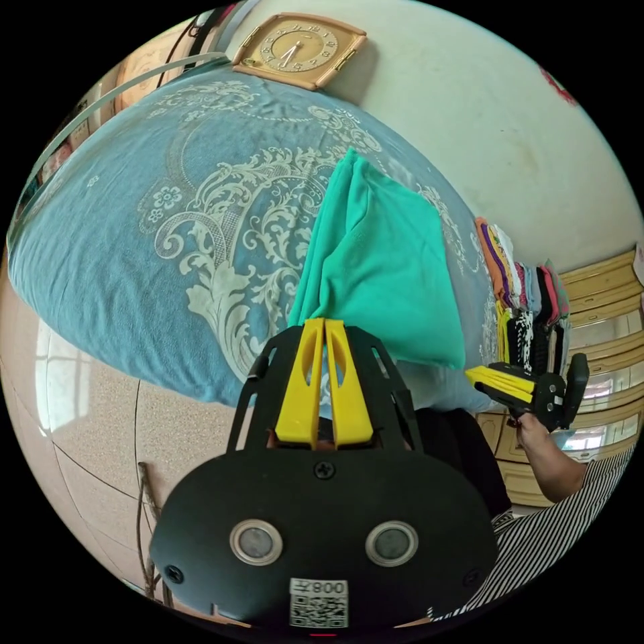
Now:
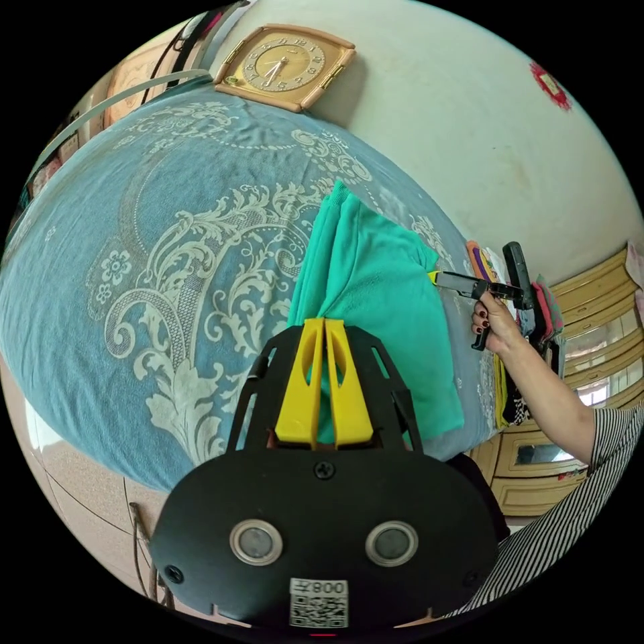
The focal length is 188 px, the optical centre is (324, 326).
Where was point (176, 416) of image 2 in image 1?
[211, 303]
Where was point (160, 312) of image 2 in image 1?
[207, 227]
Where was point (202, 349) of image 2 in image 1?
[240, 254]
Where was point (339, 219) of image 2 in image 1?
[352, 174]
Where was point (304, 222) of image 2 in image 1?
[321, 177]
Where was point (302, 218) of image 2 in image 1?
[319, 174]
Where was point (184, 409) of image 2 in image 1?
[219, 297]
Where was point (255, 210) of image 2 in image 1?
[281, 165]
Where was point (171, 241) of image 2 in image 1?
[215, 182]
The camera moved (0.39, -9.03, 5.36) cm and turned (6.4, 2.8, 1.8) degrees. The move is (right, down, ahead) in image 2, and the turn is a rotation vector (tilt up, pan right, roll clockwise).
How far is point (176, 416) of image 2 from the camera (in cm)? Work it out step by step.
Same point in image 1: (211, 303)
Lens distortion: too large to triangulate
Estimated depth: about 13.8 cm
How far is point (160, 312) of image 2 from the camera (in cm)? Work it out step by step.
Same point in image 1: (207, 227)
Lens distortion: too large to triangulate
Estimated depth: about 15.6 cm
